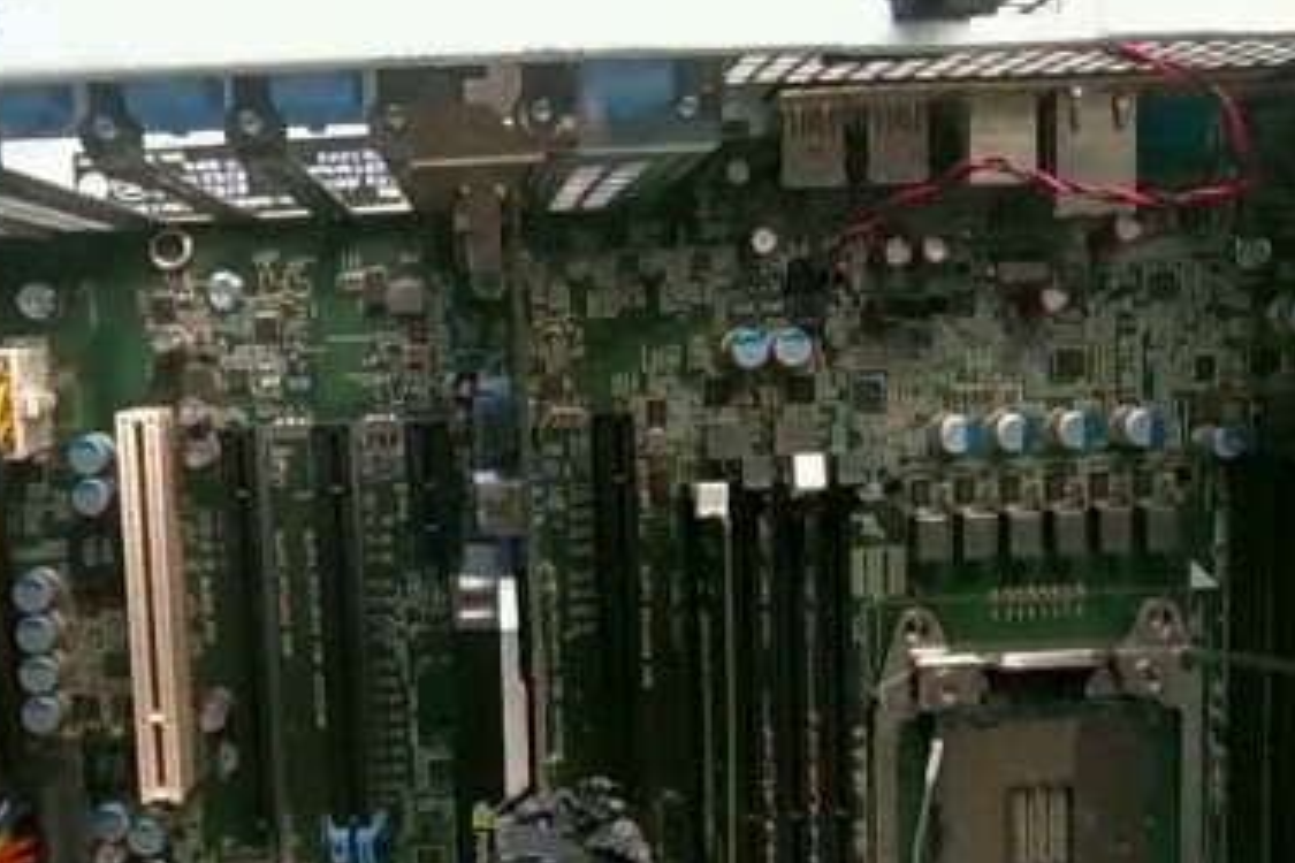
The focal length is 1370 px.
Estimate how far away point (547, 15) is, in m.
0.149
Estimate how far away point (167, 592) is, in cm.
29.2
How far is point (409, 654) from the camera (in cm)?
30.7
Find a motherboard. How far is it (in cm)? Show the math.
Location: (789, 529)
Opposite edges: (15, 562), (1244, 562)
Apparent span = 1244 − 15 = 1229 px
Physical span ≈ 27.8 cm
Distance from the camera = focal length × physical span ÷ apparent span = 1370 × 27.8 ÷ 1229 = 31.0 cm
